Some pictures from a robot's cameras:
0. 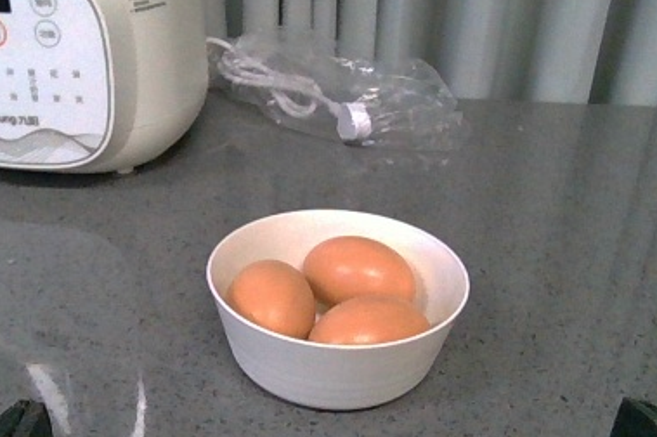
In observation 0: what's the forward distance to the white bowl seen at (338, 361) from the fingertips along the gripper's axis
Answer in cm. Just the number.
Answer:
14
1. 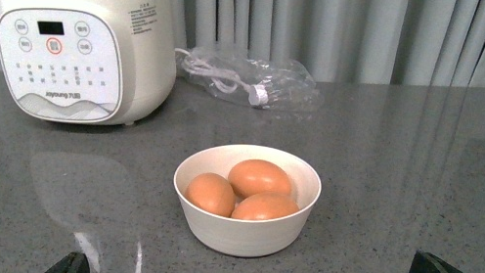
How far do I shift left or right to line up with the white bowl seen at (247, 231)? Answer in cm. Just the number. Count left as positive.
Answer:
-2
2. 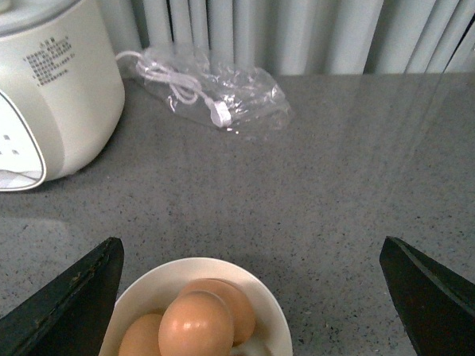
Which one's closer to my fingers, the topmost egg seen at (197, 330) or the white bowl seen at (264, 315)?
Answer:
topmost egg
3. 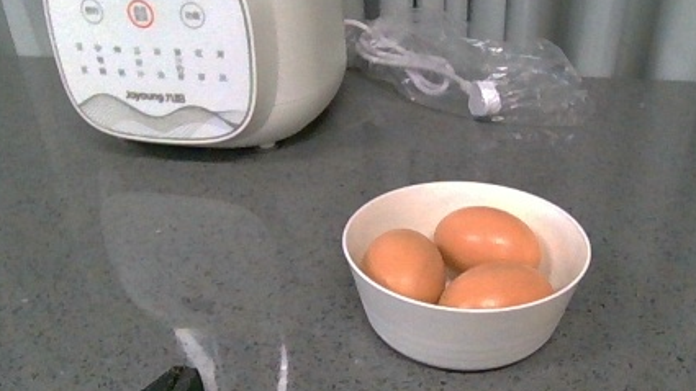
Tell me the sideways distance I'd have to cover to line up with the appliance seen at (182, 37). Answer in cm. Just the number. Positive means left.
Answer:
16
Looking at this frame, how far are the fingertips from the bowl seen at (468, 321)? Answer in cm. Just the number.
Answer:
17
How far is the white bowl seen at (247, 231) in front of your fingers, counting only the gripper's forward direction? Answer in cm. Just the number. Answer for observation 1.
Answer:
14
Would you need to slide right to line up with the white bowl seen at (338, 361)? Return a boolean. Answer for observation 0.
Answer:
True
